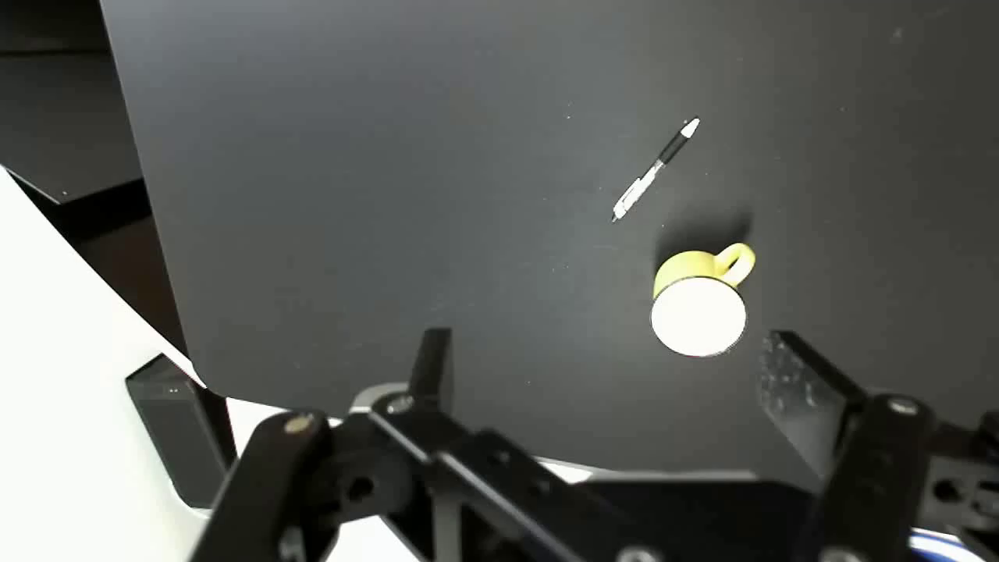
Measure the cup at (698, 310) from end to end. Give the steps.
True span ≈ 11.4 cm
Edges: (691, 356), (707, 252)
Span in pixels = √((707 − 691)² + (356 − 252)²) = 105 px
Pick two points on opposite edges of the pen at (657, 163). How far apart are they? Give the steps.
True span ≈ 13.8 cm
Edges: (612, 217), (698, 117)
Span in pixels = √((698 − 612)² + (217 − 117)²) = 132 px
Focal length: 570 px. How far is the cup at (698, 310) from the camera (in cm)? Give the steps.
Distance from the camera = focal length × true span / span in pixels = 570 × 11.4 / 105 = 61.9 cm
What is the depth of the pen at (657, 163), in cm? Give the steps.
Distance from the camera = focal length × true span / span in pixels = 570 × 13.8 / 132 = 59.6 cm
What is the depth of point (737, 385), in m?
0.71
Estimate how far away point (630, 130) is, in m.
0.61
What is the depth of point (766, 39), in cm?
54.6
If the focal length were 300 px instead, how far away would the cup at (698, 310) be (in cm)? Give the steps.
Distance from the camera = focal length × true span / span in pixels = 300 × 11.4 / 105 = 32.6 cm
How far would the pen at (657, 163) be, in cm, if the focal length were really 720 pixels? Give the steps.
Distance from the camera = focal length × true span / span in pixels = 720 × 13.8 / 132 = 75.3 cm
